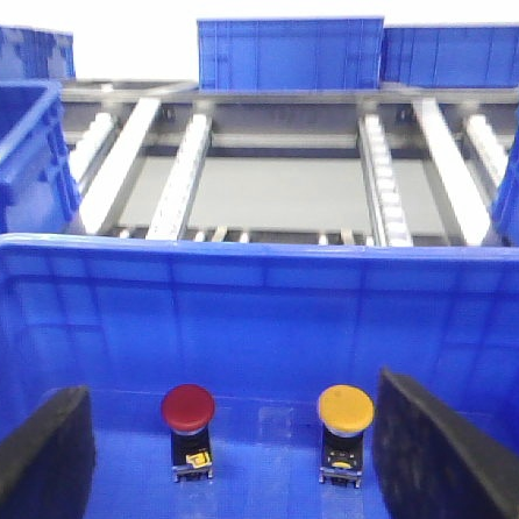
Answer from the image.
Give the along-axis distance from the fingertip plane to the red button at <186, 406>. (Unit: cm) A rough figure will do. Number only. 25
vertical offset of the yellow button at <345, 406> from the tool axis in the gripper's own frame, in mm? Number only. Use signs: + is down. 160
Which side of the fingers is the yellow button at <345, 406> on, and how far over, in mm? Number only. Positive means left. -81
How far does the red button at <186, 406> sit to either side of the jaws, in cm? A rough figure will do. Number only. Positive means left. 3
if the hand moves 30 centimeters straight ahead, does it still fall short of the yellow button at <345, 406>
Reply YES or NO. NO.
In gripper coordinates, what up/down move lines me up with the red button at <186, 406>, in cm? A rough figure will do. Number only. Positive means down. 17
